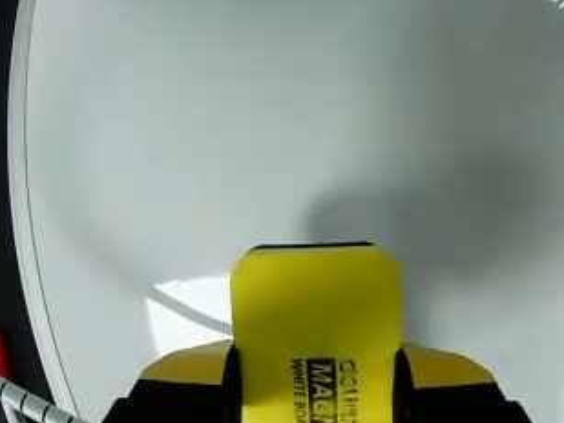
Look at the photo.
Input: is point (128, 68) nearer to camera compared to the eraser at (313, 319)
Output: no
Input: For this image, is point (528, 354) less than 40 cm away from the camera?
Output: yes
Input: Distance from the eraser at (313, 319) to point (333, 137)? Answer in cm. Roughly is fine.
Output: 10 cm
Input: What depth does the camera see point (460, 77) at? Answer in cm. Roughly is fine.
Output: 16 cm
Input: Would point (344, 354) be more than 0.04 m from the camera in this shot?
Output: yes
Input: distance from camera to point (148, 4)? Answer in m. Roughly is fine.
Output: 0.18 m
